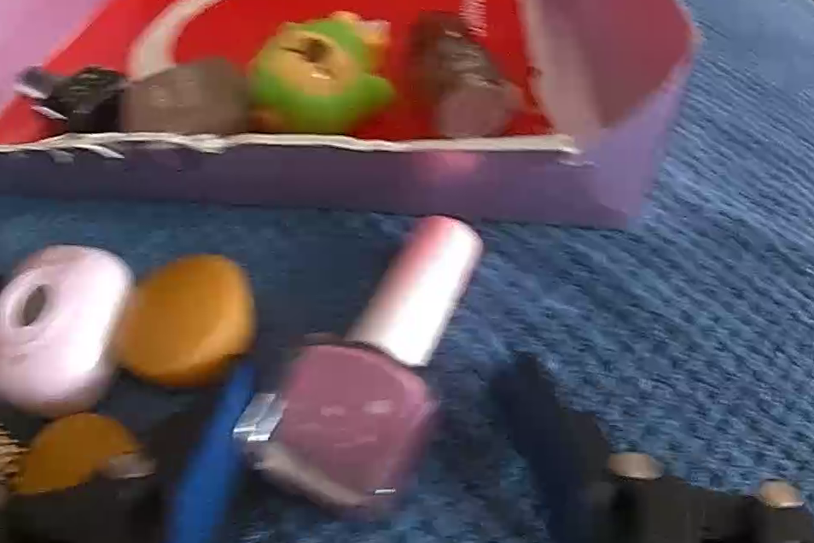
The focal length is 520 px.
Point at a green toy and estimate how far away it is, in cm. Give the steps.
Position in the image: (313, 79)
Edges: (249, 84), (371, 69)
Size in the image = √((371 - 249)² + (84 - 69)²) = 123 px
Real size ≈ 4.0 cm
Distance = focal length · real size / size in the image = 520 · 4.0 / 123 = 16.9 cm
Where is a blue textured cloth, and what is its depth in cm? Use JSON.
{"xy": [796, 315], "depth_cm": 12.2}
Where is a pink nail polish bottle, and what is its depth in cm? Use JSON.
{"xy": [345, 423], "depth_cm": 10.2}
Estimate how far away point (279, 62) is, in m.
0.16
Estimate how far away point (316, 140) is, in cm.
12.4
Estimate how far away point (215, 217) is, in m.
0.16
